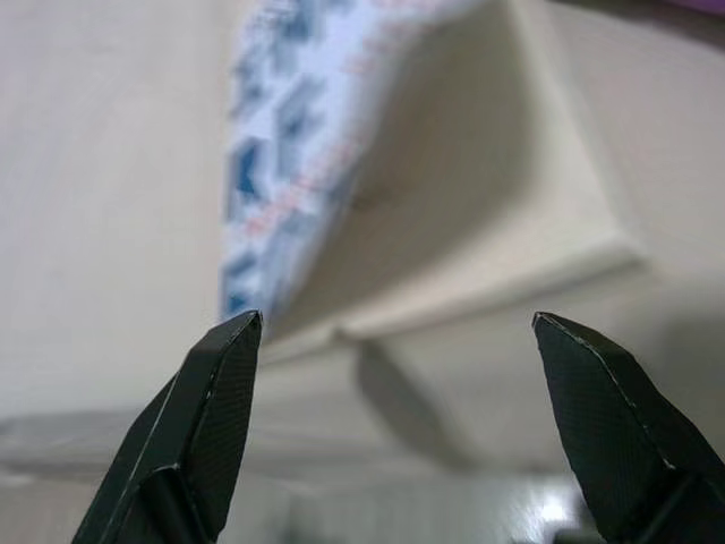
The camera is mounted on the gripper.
**What distance is there between pixel x=611, y=481 and pixel x=220, y=406? Give it in centimeters.**
approximately 6.8 centimeters

**How far from the camera would you say pixel x=597, y=417 is? Give it in centimeters.**
approximately 8.3 centimeters

**What is the distance between the camera and pixel x=220, y=406? Give it in centimeters.**
approximately 8.0 centimeters

